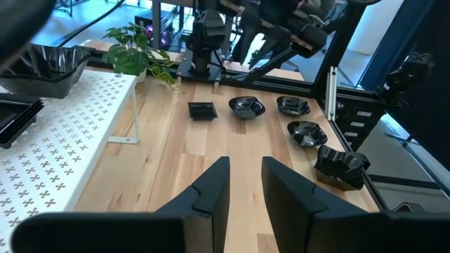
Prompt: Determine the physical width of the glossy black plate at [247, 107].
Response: 8.1 cm

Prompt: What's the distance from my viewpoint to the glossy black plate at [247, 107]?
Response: 54.2 cm

